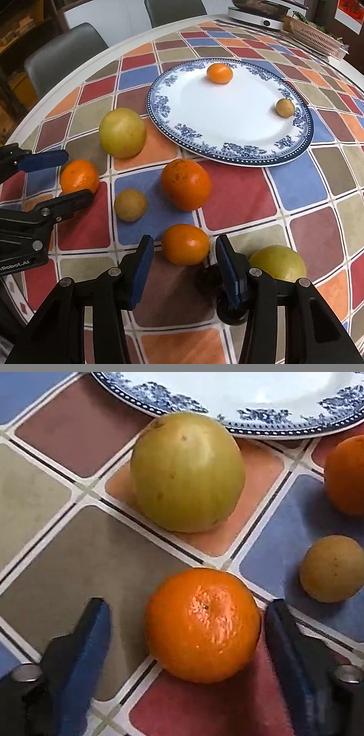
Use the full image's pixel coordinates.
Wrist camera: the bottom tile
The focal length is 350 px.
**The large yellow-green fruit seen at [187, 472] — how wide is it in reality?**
4.6 cm

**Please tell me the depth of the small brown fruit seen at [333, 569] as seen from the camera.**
12.6 cm

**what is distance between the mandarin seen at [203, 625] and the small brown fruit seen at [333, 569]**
5.7 cm

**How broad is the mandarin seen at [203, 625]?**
3.8 cm

